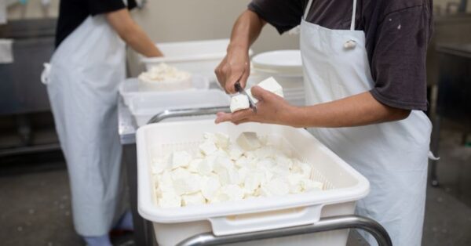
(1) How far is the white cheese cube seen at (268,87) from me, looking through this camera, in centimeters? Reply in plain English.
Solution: The white cheese cube seen at (268,87) has a depth from the camera of 156.7cm.
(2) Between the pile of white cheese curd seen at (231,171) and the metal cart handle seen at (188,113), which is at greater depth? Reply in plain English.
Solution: Between the pile of white cheese curd seen at (231,171) and the metal cart handle seen at (188,113), the object deeper in the scene is the metal cart handle.
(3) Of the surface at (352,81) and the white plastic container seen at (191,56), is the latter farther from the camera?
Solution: Yes.
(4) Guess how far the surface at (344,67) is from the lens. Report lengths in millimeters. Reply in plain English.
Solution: Looking through the camera, the surface at (344,67) is about 1577mm away.
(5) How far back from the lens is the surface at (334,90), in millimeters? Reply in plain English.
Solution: The surface at (334,90) sits 1626mm from the camera.
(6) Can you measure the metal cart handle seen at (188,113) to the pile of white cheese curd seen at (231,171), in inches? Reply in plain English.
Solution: The distance from the metal cart handle seen at (188,113) to the pile of white cheese curd seen at (231,171) is 15.8in.
